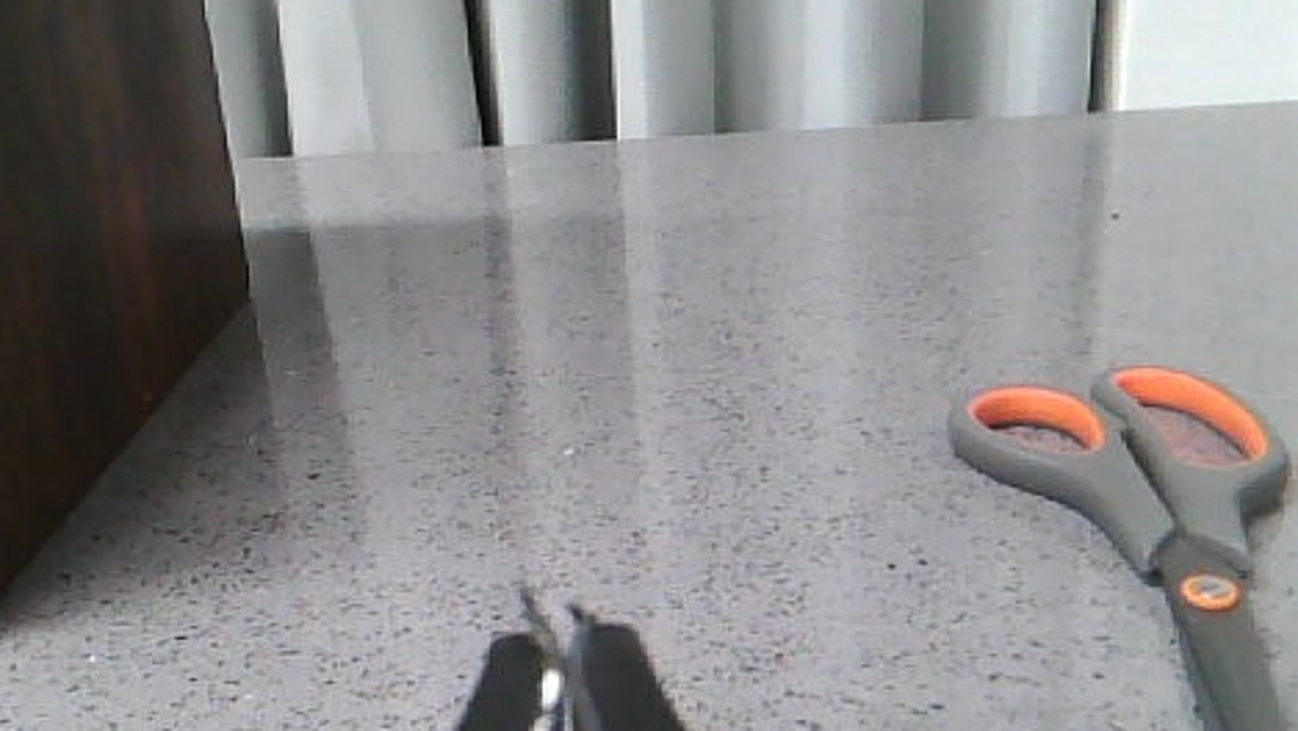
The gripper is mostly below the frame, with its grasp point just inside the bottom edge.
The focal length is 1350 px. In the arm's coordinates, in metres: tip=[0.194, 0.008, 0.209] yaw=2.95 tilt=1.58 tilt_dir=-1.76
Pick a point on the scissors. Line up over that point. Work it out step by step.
Scissors: at (1174, 533)
Where the gripper would land: below the image
Gap right in the image ≈ 0.132 m
Gap up in the image ≈ 0.176 m
Image right, in the arm's axes = (cos(yaw), sin(yaw)) = (cos(2.95), sin(2.95)) = (-0.982, 0.190)
Image up, in the arm's axes = (-sin(yaw), cos(yaw)) = (-0.190, -0.982)
Move = gap right × image right + gap up × image up = 0.132 × (-0.982, 0.190) + 0.176 × (-0.190, -0.982) = (-0.163, -0.148) m
Target = tip + move = (0.194, 0.008) + (-0.163, -0.148) = (0.031, -0.140) m
Length of the move = √((-0.163)² + (-0.148)²) = 0.220 m
Lined up to begin with (within 0.02 m)? 0.220 ≥ 0.02, so no
